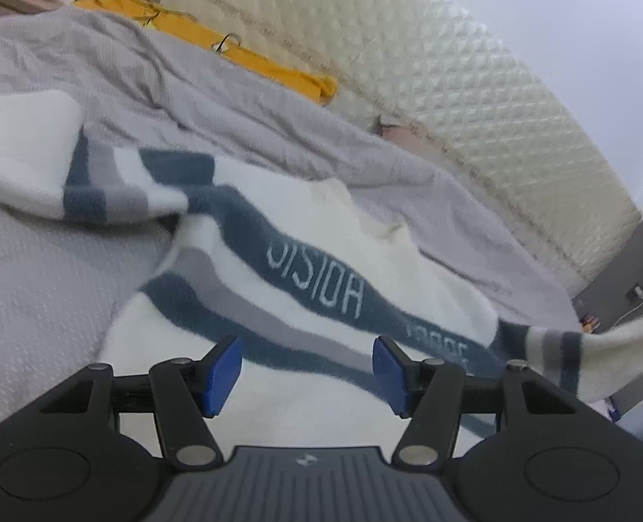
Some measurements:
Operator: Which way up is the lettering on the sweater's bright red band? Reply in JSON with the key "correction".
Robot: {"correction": "The sweater has no bright red band; the band with lettering is dark blue-grey."}
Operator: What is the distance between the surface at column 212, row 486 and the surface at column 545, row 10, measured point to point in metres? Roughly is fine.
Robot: 1.33m.
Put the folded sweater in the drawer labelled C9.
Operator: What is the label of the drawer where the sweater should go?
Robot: Drawer C9
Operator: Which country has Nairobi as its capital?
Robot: Kenya
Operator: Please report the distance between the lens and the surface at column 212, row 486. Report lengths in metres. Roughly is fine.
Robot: 0.05m.
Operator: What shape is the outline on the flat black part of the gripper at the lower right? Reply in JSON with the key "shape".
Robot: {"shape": "oval"}
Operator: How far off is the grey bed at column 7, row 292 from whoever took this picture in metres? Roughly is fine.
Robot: 0.20m.
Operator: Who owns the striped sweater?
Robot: The photo can't show who owns the sweater.
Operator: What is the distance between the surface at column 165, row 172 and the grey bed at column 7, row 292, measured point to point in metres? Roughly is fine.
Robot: 0.21m.
